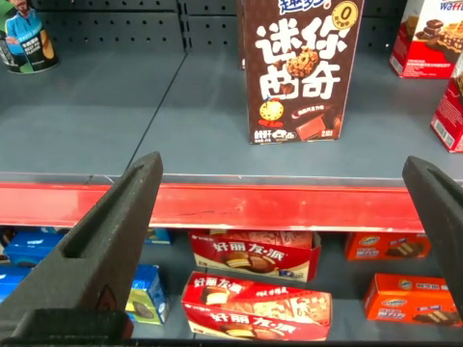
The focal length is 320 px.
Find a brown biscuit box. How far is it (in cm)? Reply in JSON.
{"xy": [301, 33], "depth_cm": 24.4}
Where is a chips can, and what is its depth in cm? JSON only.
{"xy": [10, 17], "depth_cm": 37.0}
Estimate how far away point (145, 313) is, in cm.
53.8
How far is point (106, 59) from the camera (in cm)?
44.5
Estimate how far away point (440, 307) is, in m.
0.524
